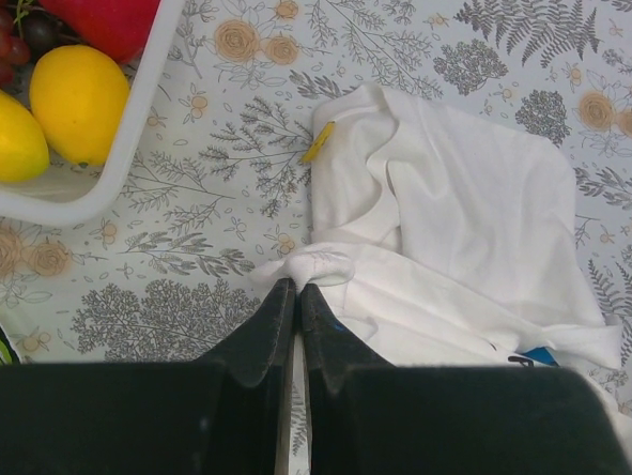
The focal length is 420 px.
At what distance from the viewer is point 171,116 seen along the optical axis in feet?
1.150

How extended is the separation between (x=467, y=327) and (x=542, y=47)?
29.4 cm

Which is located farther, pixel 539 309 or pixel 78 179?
pixel 539 309

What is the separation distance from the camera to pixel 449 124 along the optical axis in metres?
0.394

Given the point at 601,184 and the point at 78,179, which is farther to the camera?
the point at 601,184

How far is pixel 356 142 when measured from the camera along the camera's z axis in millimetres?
341

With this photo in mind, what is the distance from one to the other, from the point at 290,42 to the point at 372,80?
0.082 metres

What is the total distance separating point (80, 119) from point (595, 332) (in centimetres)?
41.6

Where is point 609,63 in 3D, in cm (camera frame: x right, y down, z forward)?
(29.9, -17.7, 43.5)

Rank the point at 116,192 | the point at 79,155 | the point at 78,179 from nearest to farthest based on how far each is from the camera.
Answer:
the point at 116,192 → the point at 79,155 → the point at 78,179

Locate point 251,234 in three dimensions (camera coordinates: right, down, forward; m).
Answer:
(-0.054, -0.002, 0.353)

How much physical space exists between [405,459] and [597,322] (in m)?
0.411

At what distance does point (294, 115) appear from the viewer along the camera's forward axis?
370 millimetres

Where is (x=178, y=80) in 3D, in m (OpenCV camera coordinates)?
(-0.118, -0.134, 0.354)

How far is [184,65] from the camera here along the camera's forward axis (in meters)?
0.357

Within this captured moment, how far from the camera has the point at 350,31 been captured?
0.387 m

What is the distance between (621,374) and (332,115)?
1.208 feet

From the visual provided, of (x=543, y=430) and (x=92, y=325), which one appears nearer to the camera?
(x=543, y=430)

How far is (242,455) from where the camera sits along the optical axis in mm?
44

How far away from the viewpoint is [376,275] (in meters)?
0.323

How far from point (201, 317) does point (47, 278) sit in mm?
124

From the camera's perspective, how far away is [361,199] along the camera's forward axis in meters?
0.346

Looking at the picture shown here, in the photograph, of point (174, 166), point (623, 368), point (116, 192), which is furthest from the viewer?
point (623, 368)
